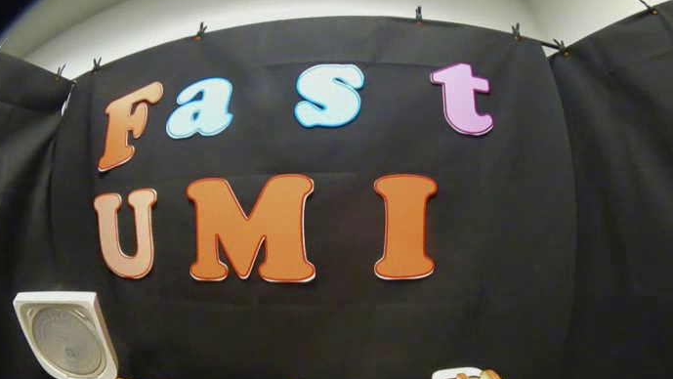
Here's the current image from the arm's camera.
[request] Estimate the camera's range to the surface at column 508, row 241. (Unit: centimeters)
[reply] The camera is 73.6cm from the surface at column 508, row 241.
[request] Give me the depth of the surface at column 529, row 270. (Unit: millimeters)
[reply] Looks like 703mm.
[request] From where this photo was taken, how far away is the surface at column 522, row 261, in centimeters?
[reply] 71.2cm from the camera.
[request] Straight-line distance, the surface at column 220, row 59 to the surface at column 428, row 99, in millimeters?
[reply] Close to 677mm.
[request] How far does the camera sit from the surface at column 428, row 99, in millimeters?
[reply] Looks like 826mm.
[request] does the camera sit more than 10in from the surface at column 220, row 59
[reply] Yes.
